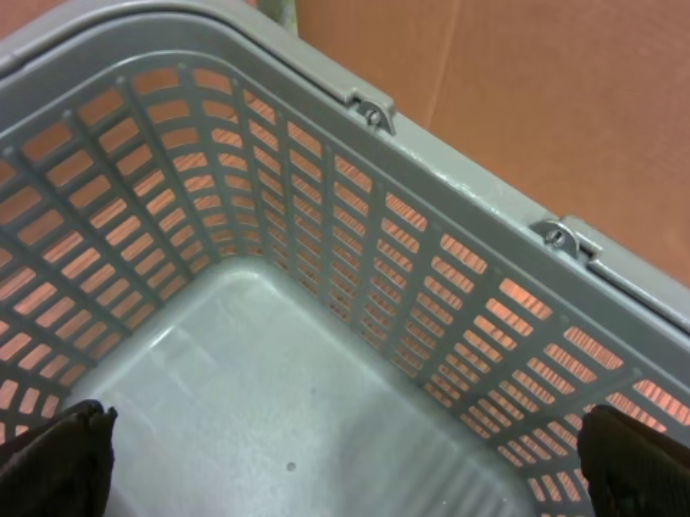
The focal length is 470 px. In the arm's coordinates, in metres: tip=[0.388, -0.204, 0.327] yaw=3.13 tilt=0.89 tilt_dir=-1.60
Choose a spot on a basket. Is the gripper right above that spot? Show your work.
Basket: at (332, 187)
Spot straight below the gripper: (346, 474)
Error right in the image ≈ -0.014 m
Error up in the image ≈ 0.157 m
Image right, in the arm's axes = (cos(yaw), sin(yaw)) = (cos(3.13), sin(3.13)) = (-1.000, 0.012)
Image up, in the arm's axes = (-sin(yaw), cos(yaw)) = (-0.012, -1.000)
Move = error right × image right + error up × image up = -0.014 × (-1.000, 0.012) + 0.157 × (-0.012, -1.000) = (0.012, -0.157) m
New position = tip + move = (0.388, -0.204) + (0.012, -0.157) = (0.400, -0.361) m
Length of the move = √(0.012² + (-0.157)²) = 0.157 m
Lined up (within 0.02 m)? 0.157 ≥ 0.02, so no
